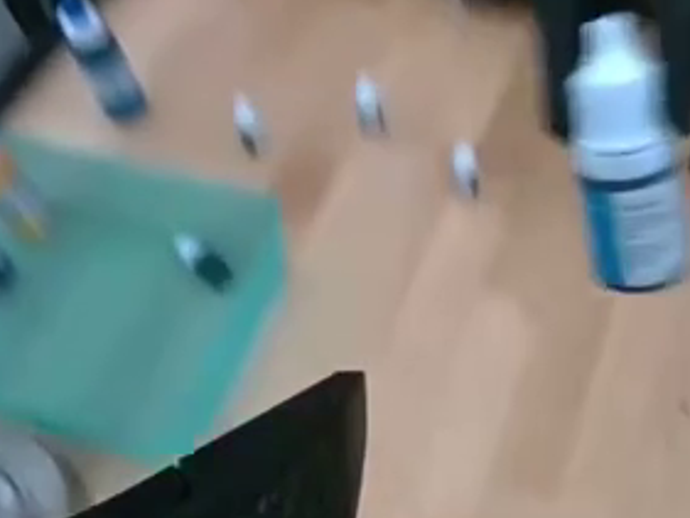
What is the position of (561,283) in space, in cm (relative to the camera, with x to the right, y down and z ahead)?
(15.7, 1.8, 56.2)

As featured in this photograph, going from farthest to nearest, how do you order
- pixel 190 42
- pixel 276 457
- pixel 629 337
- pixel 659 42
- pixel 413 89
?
1. pixel 190 42
2. pixel 413 89
3. pixel 629 337
4. pixel 659 42
5. pixel 276 457

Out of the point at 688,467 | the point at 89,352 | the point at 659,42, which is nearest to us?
the point at 659,42

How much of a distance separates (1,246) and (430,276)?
32.3 centimetres

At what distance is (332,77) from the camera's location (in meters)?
0.702

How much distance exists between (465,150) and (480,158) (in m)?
0.051

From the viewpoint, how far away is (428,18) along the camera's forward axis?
730 mm

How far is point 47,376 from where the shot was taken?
0.578 m

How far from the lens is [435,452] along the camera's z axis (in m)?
0.508

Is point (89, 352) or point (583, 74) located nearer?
point (583, 74)

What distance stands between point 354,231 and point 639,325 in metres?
0.222

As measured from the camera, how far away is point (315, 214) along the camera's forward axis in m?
0.625

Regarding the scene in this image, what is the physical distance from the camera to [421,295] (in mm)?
573

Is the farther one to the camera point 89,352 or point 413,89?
point 413,89

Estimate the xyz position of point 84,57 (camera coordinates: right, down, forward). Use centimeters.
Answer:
(-19.3, -15.2, 64.4)

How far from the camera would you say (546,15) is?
0.137 m

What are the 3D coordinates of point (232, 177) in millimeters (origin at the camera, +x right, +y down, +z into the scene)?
(-86, -64, 655)

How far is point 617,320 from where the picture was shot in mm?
539

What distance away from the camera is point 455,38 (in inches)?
28.02

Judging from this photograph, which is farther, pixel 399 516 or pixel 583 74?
pixel 399 516

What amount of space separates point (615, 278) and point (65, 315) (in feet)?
1.723

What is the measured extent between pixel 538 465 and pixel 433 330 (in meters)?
0.120

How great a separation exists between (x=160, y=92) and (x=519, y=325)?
374mm
